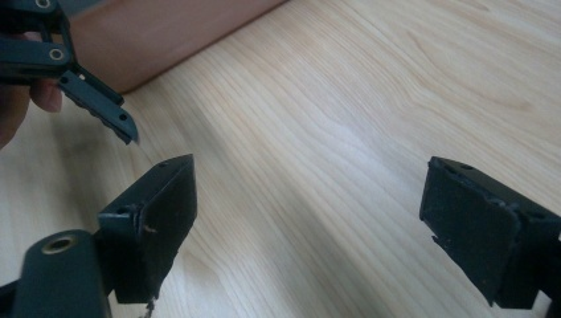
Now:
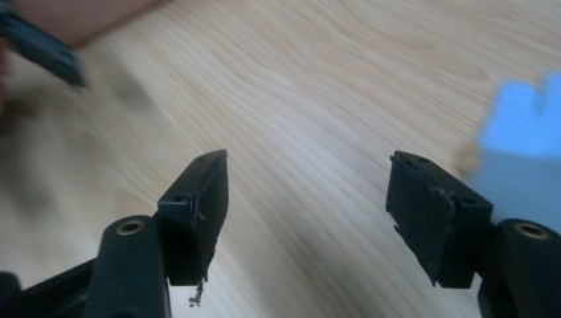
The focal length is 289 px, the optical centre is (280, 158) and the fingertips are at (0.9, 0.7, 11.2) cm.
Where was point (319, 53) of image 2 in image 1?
[394, 108]
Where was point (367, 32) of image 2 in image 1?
[449, 84]
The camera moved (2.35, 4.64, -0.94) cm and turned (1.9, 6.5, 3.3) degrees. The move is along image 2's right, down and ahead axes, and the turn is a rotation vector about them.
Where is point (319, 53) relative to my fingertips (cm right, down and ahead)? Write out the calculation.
Same point in image 1: (394, 108)
Lens distortion: small
With the camera's turn undone = (394, 108) rotated by (-1.9, -6.5, -3.3) degrees = (354, 114)
Disparity in y = 114 - 53 = 61 px
Pixels from centre = 114 - 158 = -44 px
Depth = (focal length * move down - pixels from centre * move ahead) / disparity = (289 * 4.64 - (-44) * (-0.94)) / 61 = (1340.96 - 41.36) / 61 = 1299.6 / 61 = 21.3 cm
Right of the camera = (x - centre x) * depth / focal length = (319 - 280) * 21.3 / 289 = 2.9 cm
Down from the camera = (y - centre y) * depth / focal length = (53 - 158) * 21.3 / 289 = -7.7 cm
Offset = (right, down, depth) - fingertips = (2.9, -7.7, 21.3) - (0.9, 0.7, 11.2) = (2.0, -8.4, 10.1) cm
Between the fingers? no
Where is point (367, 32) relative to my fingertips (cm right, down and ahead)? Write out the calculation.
Same point in image 1: (449, 84)
Lens distortion: small
With the camera's turn undone = (449, 84) rotated by (-1.9, -6.5, -3.3) degrees = (403, 90)
Disparity in y = 90 - 32 = 58 px
Pixels from centre = 90 - 158 = -68 px
Depth = (focal length * move down - pixels from centre * move ahead) / disparity = (289 * 4.64 - (-68) * (-0.94)) / 58 = (1340.96 - 63.92) / 58 = 1277.04 / 58 = 22.0 cm
Right of the camera = (x - centre x) * depth / focal length = (367 - 280) * 22.0 / 289 = 6.6 cm
Down from the camera = (y - centre y) * depth / focal length = (32 - 158) * 22.0 / 289 = -9.6 cm
Offset = (right, down, depth) - fingertips = (6.6, -9.6, 22.0) - (0.9, 0.7, 11.2) = (5.7, -10.3, 10.8) cm
Between the fingers? no
